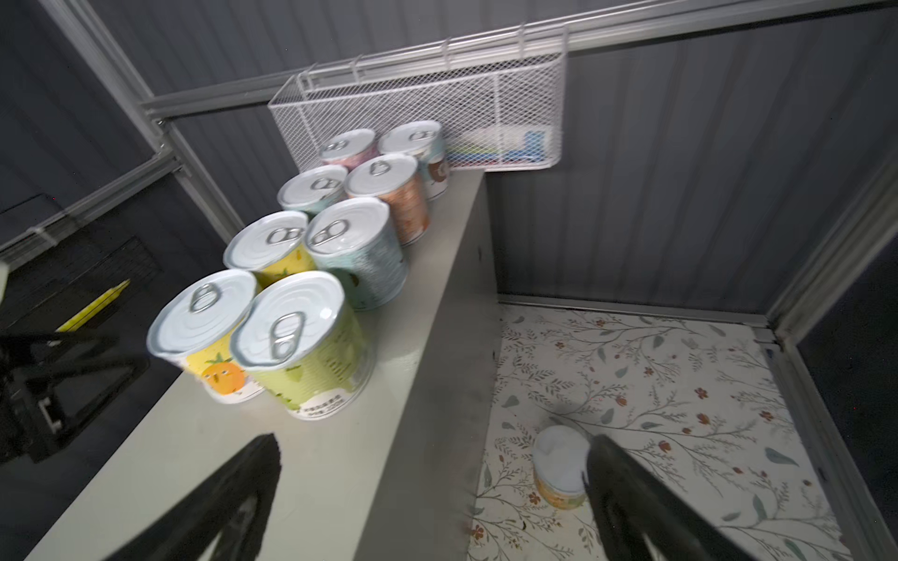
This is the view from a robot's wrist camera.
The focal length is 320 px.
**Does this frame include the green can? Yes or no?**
yes

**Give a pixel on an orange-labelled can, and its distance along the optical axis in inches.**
<559, 467>, 15.6 in

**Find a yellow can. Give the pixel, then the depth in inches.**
<206, 341>, 8.1 in

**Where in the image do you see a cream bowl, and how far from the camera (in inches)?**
cream bowl not found

